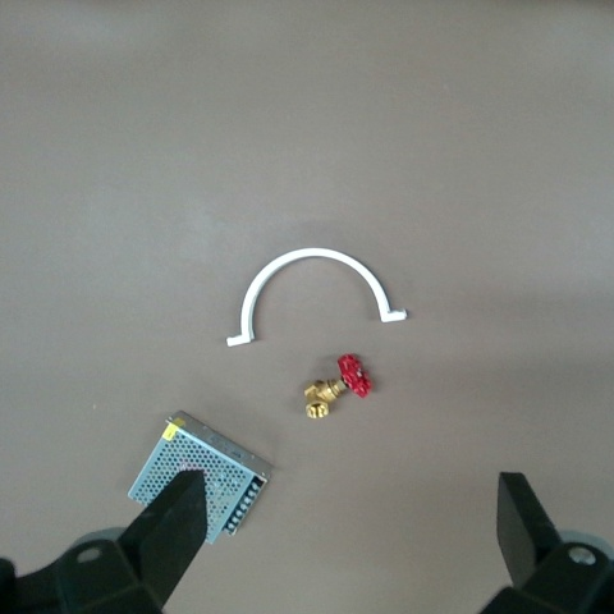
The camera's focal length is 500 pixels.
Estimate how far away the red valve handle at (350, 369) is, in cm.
53.1
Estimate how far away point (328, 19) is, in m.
0.539
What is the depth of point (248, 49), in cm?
54.2
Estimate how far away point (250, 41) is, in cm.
54.1
